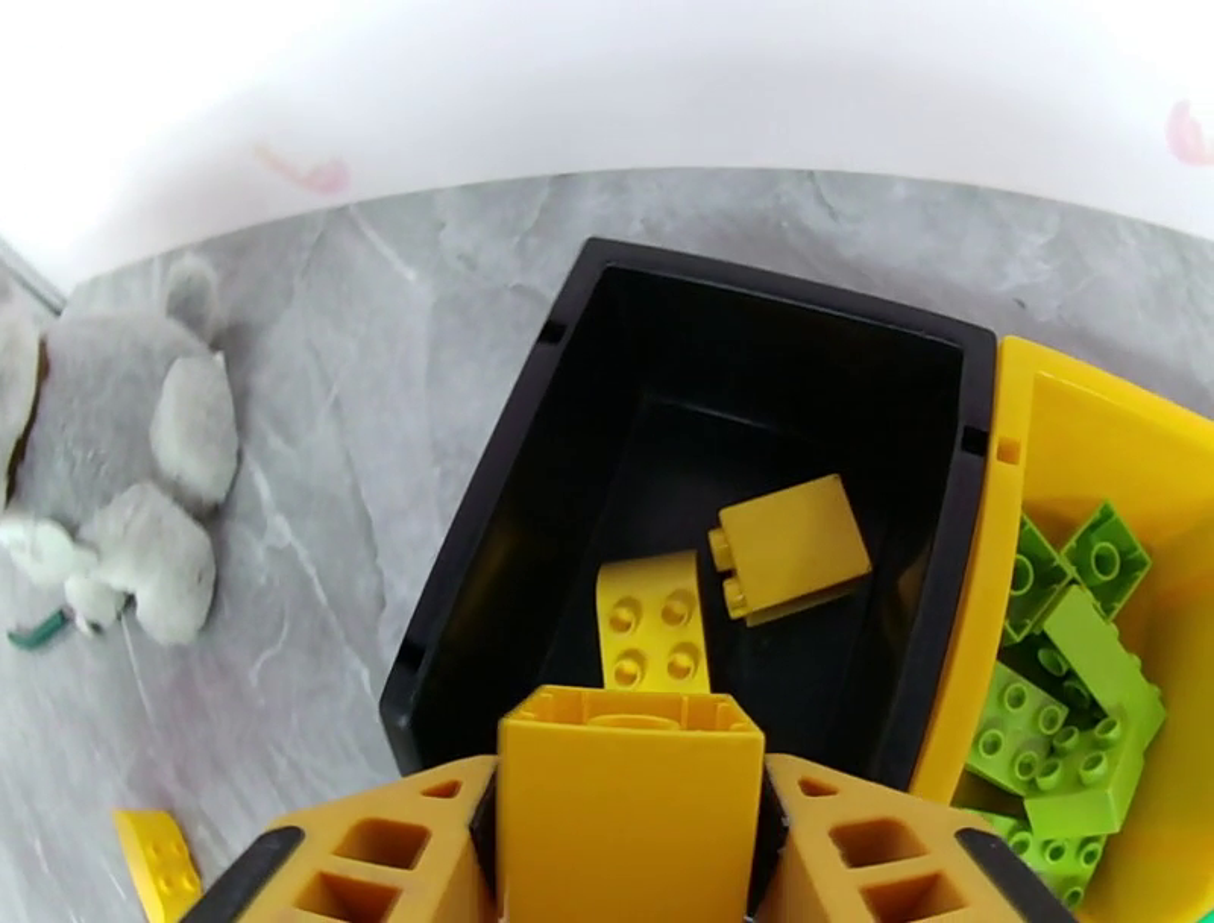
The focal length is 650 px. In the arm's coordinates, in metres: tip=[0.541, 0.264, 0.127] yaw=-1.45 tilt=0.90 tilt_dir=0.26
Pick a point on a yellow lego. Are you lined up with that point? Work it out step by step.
Yellow lego: at (630, 791)
Going straight down, the gripper lands at: (637, 784)
Error right in the picture ≈ 0.003 m
Error up in the picture ≈ 0.002 m
Picture right, in the arm's axes = (cos(yaw), sin(yaw)) = (cos(-1.45), sin(-1.45)) = (0.121, -0.993)
Picture up, in the arm's axes = (-sin(yaw), cos(yaw)) = (0.993, 0.121)
Move = error right × picture right + error up × picture up = 0.003 × (0.121, -0.993) + 0.002 × (0.993, 0.121) = (0.002, -0.003) m
Target = tip + move = (0.541, 0.264) + (0.002, -0.003) = (0.543, 0.261) m
Length of the move = √(0.002² + (-0.003)²) = 0.004 m
Lined up (within 0.02 m)? 0.004 < 0.02, so yes
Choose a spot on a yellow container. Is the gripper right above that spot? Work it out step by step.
Yellow container: at (1093, 427)
Going straight down, the gripper lands at: (637, 784)
Error right in the picture ≈ 0.125 m
Error up in the picture ≈ 0.075 m
Picture right, in the arm's axes = (cos(yaw), sin(yaw)) = (cos(-1.45), sin(-1.45)) = (0.121, -0.993)
Picture up, in the arm's axes = (-sin(yaw), cos(yaw)) = (0.993, 0.121)
Move = error right × picture right + error up × picture up = 0.125 × (0.121, -0.993) + 0.075 × (0.993, 0.121) = (0.090, -0.115) m
Target = tip + move = (0.541, 0.264) + (0.090, -0.115) = (0.631, 0.149) m
Length of the move = √(0.090² + (-0.115)²) = 0.146 m
Lined up (within 0.02 m)? 0.146 ≥ 0.02, so no
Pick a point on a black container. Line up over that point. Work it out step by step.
Black container: at (759, 298)
Going straight down, the gripper lands at: (637, 784)
Error right in the picture ≈ 0.028 m
Error up in the picture ≈ 0.113 m
Picture right, in the arm's axes = (cos(yaw), sin(yaw)) = (cos(-1.45), sin(-1.45)) = (0.121, -0.993)
Picture up, in the arm's axes = (-sin(yaw), cos(yaw)) = (0.993, 0.121)
Move = error right × picture right + error up × picture up = 0.028 × (0.121, -0.993) + 0.113 × (0.993, 0.121) = (0.116, -0.014) m
Target = tip + move = (0.541, 0.264) + (0.116, -0.014) = (0.657, 0.250) m
Length of the move = √(0.116² + (-0.014)²) = 0.117 m
Lined up already (within 0.02 m)? 0.117 ≥ 0.02, so no
